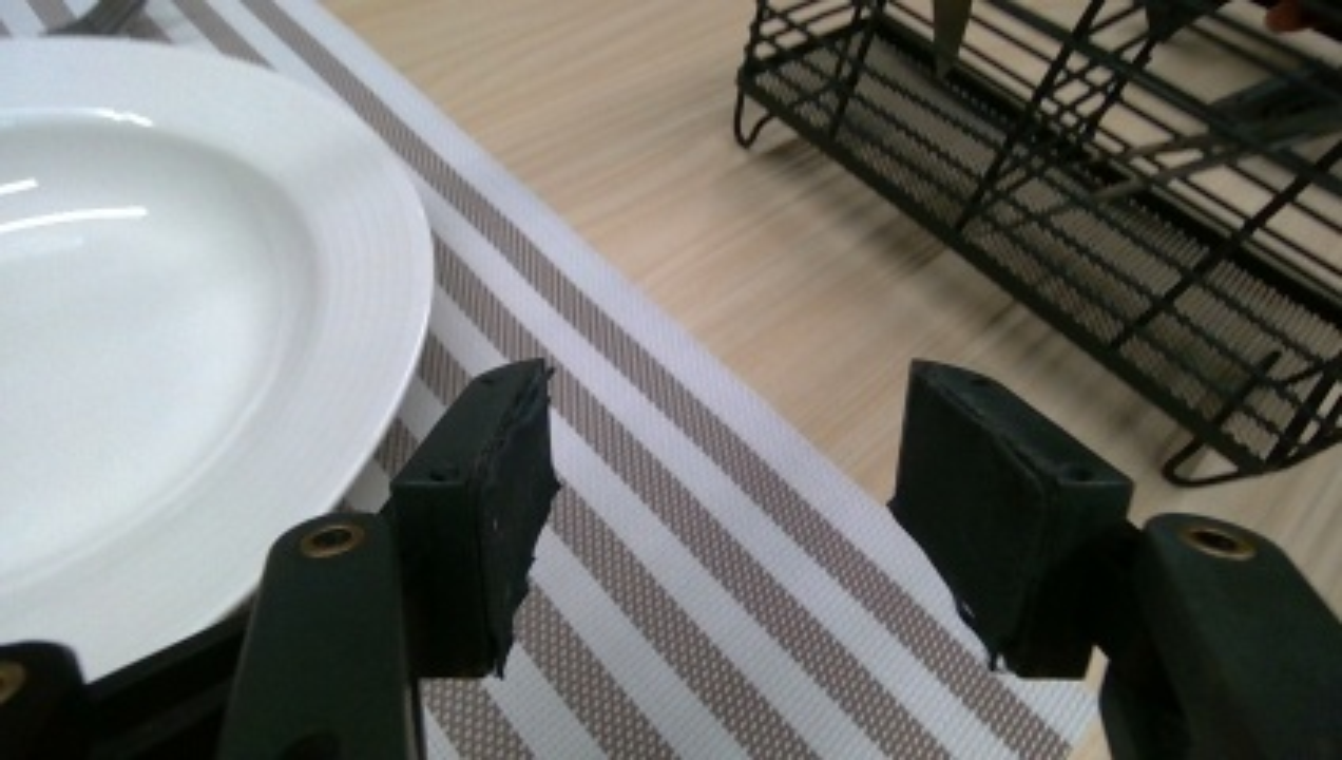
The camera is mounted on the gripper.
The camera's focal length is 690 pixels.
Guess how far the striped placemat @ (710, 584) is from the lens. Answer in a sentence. The striped placemat @ (710, 584) sits about 17.0cm away.
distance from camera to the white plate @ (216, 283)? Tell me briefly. Close to 19.8cm.
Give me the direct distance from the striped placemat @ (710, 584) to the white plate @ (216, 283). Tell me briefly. approx 16.5cm
